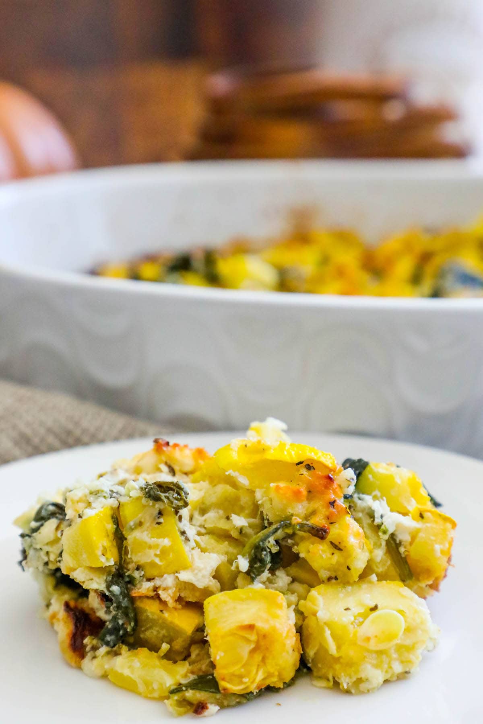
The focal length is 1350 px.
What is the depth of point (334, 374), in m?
0.44
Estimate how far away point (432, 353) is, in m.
0.44
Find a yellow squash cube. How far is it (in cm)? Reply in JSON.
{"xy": [364, 633], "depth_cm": 30.8}
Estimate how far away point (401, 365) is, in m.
0.44
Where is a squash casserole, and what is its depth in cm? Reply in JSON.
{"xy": [240, 570], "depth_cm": 31.7}
